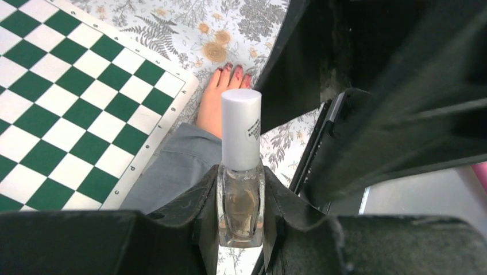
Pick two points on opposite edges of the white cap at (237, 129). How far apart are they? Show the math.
Actual span ≈ 1.5 cm
Edges: (222, 129), (260, 129)
Span in pixels = 260 - 222 = 38 px
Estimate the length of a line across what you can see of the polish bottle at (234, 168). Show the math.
Actual span ≈ 1.9 cm
Edges: (219, 168), (263, 168)
Span in pixels = 263 - 219 = 44 px
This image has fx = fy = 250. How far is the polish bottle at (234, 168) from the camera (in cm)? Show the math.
Distance = focal length · actual span / span in pixels = 250 · 1.9 / 44 = 10.8 cm
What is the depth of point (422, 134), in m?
0.083
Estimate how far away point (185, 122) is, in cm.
36.1
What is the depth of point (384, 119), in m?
0.072
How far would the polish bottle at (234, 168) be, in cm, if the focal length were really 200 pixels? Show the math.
Distance = focal length · actual span / span in pixels = 200 · 1.9 / 44 = 8.6 cm
